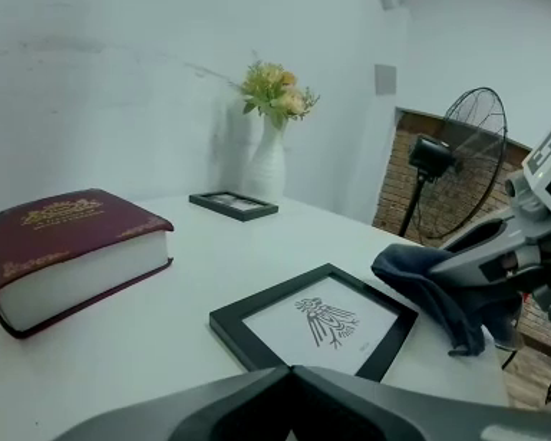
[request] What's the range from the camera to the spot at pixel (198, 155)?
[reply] 0.503 m
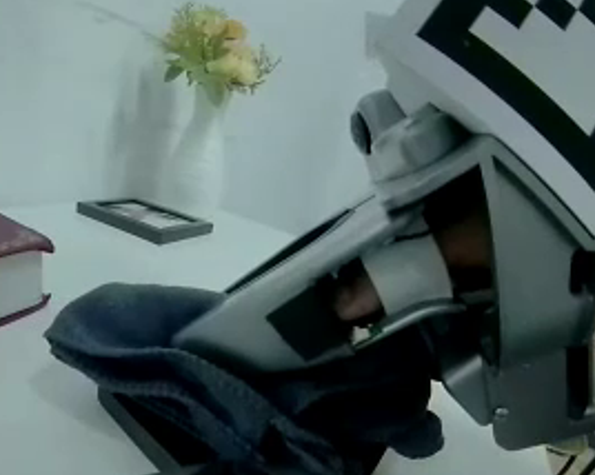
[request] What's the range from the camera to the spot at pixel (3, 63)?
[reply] 0.292 m
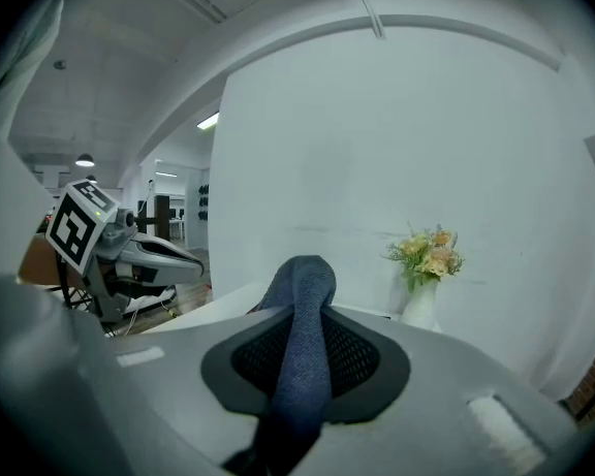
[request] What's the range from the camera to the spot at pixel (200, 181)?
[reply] 3.722 m
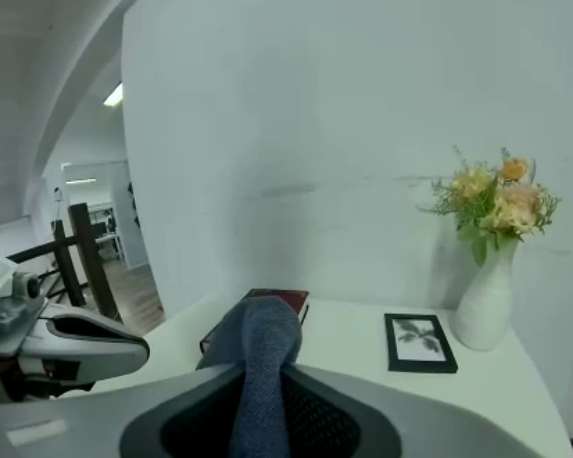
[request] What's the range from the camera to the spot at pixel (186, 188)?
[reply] 0.635 m
